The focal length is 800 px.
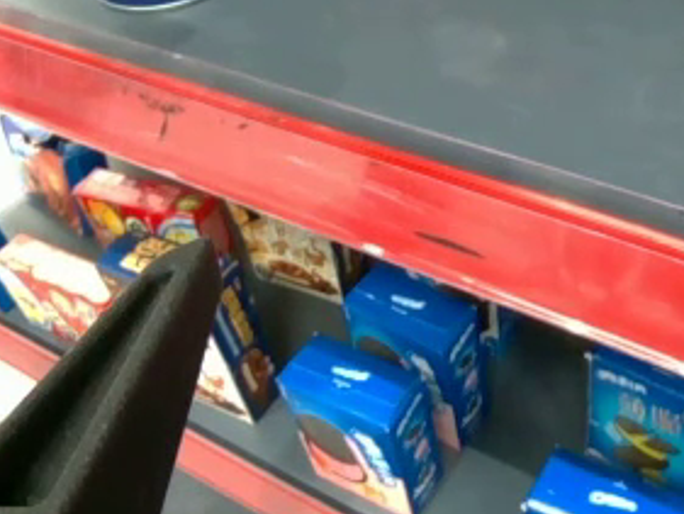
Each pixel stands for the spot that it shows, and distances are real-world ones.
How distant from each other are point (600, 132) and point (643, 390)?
0.31 meters

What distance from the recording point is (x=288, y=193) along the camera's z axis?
1.041ft

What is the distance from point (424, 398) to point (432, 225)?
30.9 cm

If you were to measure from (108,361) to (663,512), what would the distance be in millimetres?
448

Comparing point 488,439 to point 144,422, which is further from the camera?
point 488,439

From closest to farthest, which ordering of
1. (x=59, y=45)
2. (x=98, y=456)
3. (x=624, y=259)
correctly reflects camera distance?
(x=98, y=456)
(x=624, y=259)
(x=59, y=45)

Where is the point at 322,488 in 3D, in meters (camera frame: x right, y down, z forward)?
(-0.014, 0.189, 0.652)

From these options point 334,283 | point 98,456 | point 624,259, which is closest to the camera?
point 98,456

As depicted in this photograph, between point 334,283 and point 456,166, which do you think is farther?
point 334,283

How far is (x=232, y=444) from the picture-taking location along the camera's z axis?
69.4 centimetres

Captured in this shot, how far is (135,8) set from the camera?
1.243ft

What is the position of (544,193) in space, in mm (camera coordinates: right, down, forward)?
(67, -21, 256)

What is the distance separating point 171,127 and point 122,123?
3.1 cm

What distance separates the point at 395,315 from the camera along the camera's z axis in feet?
1.90

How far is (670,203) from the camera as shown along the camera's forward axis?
0.23 metres

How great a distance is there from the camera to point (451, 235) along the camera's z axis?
0.28 metres

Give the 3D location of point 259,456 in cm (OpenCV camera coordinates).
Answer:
(-6.7, 16.9, 68.1)

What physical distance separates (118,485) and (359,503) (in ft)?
1.89

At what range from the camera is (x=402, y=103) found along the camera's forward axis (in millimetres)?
294

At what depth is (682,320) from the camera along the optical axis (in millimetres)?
233

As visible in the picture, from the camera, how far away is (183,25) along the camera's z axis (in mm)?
363

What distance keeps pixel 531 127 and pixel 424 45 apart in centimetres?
7.1

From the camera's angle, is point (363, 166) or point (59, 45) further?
point (59, 45)
